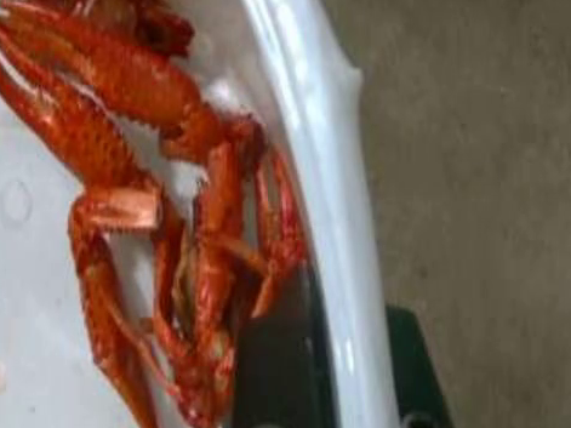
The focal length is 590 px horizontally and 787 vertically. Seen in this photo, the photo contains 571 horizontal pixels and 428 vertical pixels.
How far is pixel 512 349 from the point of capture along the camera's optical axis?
0.690 meters

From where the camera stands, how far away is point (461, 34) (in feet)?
2.316

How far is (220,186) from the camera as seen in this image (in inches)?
6.13

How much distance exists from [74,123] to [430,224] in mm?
601

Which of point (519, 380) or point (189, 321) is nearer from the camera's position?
point (189, 321)

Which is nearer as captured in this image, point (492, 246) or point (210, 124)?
point (210, 124)

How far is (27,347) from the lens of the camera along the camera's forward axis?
184 millimetres

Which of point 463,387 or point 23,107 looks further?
point 463,387

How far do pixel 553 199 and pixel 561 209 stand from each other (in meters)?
0.012

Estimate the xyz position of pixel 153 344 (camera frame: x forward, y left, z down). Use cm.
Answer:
(16.5, 3.7, 2.8)

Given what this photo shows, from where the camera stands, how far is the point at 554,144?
0.676 meters

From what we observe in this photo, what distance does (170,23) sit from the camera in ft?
0.553

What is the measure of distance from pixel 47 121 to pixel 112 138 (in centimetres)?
2.0

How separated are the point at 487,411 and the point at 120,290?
628mm

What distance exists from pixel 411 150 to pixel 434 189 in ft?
0.147

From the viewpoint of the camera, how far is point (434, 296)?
0.718 meters

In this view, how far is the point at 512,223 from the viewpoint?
690mm

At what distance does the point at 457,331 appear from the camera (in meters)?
0.709

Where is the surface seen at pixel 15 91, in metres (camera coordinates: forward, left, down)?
(0.172, 0.079, -0.027)

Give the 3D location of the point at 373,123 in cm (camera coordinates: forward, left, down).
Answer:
(73.4, -10.9, -8.2)

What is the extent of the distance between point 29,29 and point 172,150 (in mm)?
51
